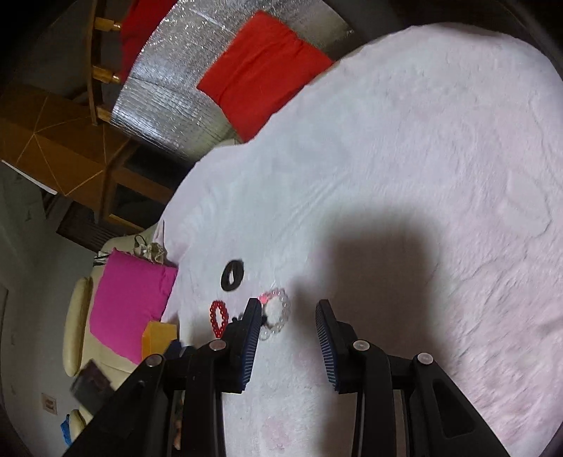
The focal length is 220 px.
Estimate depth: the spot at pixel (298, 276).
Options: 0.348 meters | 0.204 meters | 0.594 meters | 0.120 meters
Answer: 0.204 meters
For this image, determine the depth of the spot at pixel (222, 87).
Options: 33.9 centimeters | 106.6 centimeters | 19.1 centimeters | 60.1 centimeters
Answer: 60.1 centimeters
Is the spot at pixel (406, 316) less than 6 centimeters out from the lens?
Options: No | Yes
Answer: No
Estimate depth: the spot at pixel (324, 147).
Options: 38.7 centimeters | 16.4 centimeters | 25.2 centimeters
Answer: 25.2 centimeters
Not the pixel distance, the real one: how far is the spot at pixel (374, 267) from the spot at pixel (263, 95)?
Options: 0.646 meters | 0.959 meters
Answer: 0.646 meters
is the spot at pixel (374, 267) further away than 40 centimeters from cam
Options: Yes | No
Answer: No
